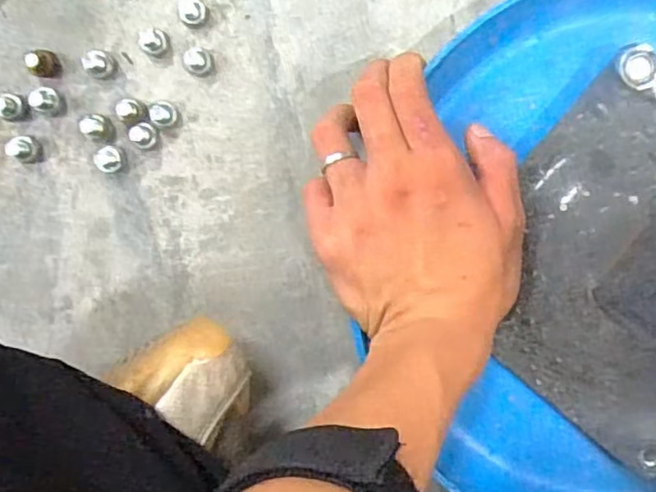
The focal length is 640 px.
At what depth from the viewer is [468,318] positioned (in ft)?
0.93

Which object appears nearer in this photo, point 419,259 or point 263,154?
point 419,259

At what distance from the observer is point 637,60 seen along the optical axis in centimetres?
29.7

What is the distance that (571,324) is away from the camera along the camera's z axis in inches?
12.23

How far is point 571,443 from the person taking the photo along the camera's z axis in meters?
0.35

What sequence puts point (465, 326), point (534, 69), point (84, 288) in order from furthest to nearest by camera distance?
point (84, 288), point (534, 69), point (465, 326)

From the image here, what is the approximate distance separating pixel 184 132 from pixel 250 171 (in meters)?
0.04

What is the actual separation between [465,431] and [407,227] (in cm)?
13.1

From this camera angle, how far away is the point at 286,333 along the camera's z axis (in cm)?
35.3

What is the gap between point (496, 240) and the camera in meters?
0.28

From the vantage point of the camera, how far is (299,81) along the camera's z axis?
1.104 ft

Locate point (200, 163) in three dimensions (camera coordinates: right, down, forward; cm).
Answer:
(-6.8, -4.4, 34.5)

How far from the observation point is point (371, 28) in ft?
1.08

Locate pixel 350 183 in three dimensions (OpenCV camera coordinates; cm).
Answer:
(1.1, -2.9, 29.3)

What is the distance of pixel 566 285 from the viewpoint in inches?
12.04

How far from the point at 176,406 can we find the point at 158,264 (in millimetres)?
104

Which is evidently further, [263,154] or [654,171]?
[263,154]

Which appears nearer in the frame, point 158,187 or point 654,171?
point 654,171

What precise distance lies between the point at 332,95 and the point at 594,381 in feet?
0.66

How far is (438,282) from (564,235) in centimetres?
7.2

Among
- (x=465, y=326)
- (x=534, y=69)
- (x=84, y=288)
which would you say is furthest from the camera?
(x=84, y=288)

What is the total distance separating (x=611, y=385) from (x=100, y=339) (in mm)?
271

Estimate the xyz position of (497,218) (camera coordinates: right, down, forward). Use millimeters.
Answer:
(77, -12, 287)
